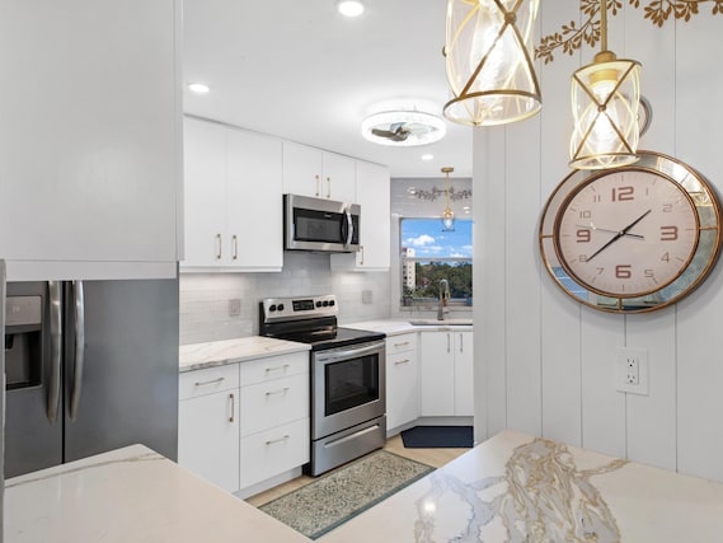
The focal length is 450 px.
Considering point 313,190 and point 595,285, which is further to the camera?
point 313,190

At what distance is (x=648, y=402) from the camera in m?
1.23

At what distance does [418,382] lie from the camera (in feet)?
13.1

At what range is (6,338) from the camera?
58.2 inches

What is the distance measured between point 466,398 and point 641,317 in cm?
291

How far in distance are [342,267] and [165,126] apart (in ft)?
9.71

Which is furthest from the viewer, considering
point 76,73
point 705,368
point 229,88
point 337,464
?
point 337,464

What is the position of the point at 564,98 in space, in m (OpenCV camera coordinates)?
(0.62, -0.53, 1.37)

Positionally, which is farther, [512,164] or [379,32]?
[379,32]

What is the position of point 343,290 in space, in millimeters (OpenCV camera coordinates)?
(-161, 176, 4177)

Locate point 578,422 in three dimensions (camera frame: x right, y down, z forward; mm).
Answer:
(654, 455, 1349)

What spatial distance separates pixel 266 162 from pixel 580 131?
8.31 feet

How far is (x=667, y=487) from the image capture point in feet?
3.56

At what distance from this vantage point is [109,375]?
1.64m

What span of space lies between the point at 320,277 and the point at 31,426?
2.62 m

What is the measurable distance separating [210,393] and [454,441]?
208 cm

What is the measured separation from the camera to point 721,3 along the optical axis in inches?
43.5

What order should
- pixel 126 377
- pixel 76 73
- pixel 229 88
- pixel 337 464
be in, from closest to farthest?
pixel 76 73 < pixel 126 377 < pixel 229 88 < pixel 337 464

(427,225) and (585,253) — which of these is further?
(427,225)

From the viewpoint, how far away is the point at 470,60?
2.30ft

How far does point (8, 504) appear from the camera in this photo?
104cm

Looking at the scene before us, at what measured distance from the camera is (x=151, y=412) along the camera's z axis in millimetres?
1726

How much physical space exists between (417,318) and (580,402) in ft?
10.7
